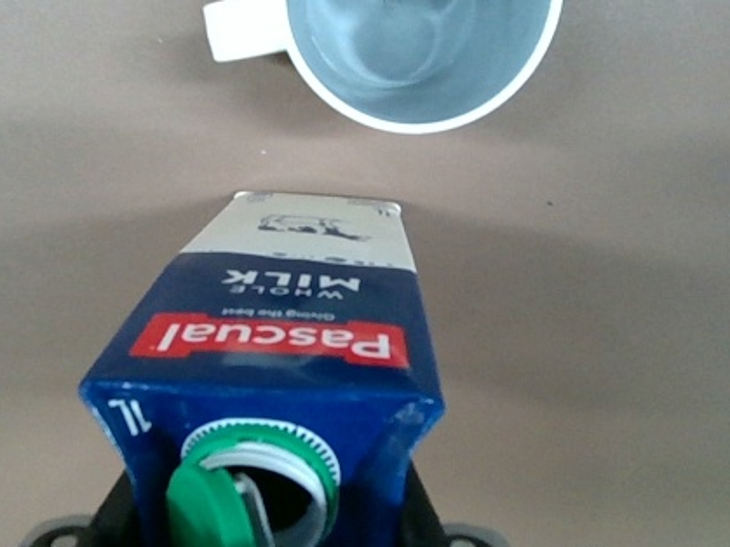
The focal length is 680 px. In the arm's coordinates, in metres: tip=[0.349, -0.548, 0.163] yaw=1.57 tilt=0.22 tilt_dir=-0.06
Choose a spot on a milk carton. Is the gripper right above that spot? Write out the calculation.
Milk carton: pixel (263, 394)
Where the gripper would land: (274, 510)
Error right in the picture ≈ 0.003 m
Error up in the picture ≈ 0.052 m
Picture right, in the arm's axes = (cos(yaw), sin(yaw)) = (cos(1.57), sin(1.57)) = (0.001, 1.000)
Picture up, in the arm's axes = (-sin(yaw), cos(yaw)) = (-1.000, 0.001)
Move = error right × picture right + error up × picture up = 0.003 × (0.001, 1.000) + 0.052 × (-1.000, 0.001) = (-0.052, 0.003) m
Goal = tip + move = (0.349, -0.548) + (-0.052, 0.003) = (0.297, -0.545) m
Length of the move = √((-0.052)² + 0.003²) = 0.052 m
Lined up (within 0.02 m)? 0.052 ≥ 0.02, so no
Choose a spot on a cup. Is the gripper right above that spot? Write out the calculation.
Cup: pixel (413, 2)
Where the gripper would land: (274, 510)
Error right in the picture ≈ 0.051 m
Error up in the picture ≈ 0.122 m
Picture right, in the arm's axes = (cos(yaw), sin(yaw)) = (cos(1.57), sin(1.57)) = (0.001, 1.000)
Picture up, in the arm's axes = (-sin(yaw), cos(yaw)) = (-1.000, 0.001)
Move = error right × picture right + error up × picture up = 0.051 × (0.001, 1.000) + 0.122 × (-1.000, 0.001) = (-0.122, 0.051) m
Goal = tip + move = (0.349, -0.548) + (-0.122, 0.051) = (0.227, -0.497) m
Length of the move = √((-0.122)² + 0.051²) = 0.132 m
Lined up (within 0.02 m)? 0.132 ≥ 0.02, so no
